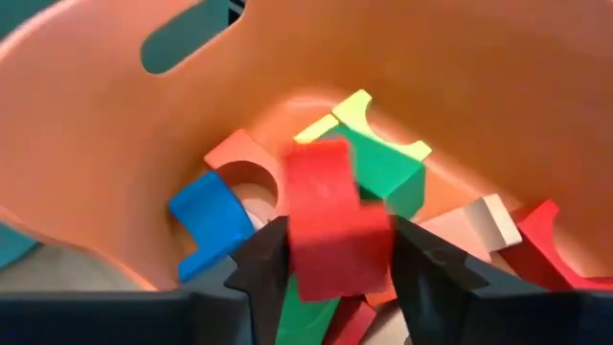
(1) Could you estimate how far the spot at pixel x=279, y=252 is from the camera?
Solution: Close to 8.2 centimeters.
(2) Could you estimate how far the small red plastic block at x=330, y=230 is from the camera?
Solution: Close to 8.8 centimeters.
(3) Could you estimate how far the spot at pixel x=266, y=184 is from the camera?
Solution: Close to 18.4 centimeters.
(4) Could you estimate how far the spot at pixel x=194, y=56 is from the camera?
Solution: Close to 13.7 centimeters.
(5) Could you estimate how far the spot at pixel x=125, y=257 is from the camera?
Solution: Close to 10.5 centimeters.
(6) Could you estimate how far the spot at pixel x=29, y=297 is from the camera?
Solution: Close to 3.6 centimeters.
